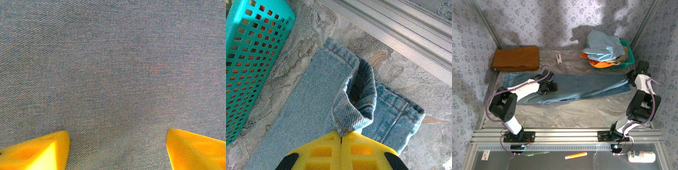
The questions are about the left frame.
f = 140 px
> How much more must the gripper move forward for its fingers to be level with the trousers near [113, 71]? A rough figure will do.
Approx. 3 centimeters
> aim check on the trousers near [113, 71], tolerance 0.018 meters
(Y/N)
N
